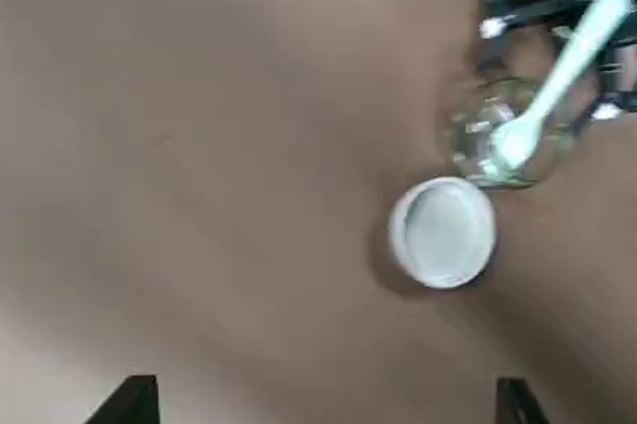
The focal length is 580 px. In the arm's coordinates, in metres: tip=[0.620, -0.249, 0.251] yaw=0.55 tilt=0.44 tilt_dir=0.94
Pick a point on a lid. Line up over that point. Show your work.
Lid: pixel (444, 231)
Spot straight below the gripper: (208, 288)
Error right in the image: about 0.176 m
Error up in the image: about 0.036 m
Image right, in the arm's axes = (cos(yaw), sin(yaw)) = (cos(0.55), sin(0.55)) = (0.853, 0.523)
Image up, in the arm's axes = (-sin(yaw), cos(yaw)) = (-0.523, 0.853)
Move = error right * image right + error up * image up = 0.176 * (0.853, 0.523) + 0.036 * (-0.523, 0.853) = (0.131, 0.123) m
New position = tip + move = (0.620, -0.249) + (0.131, 0.123) = (0.751, -0.126) m
Length of the move = sqrt(0.131^2 + 0.123^2) = 0.180 m
Lined up before moving (within 0.02 m)? 0.180 >= 0.02, so no
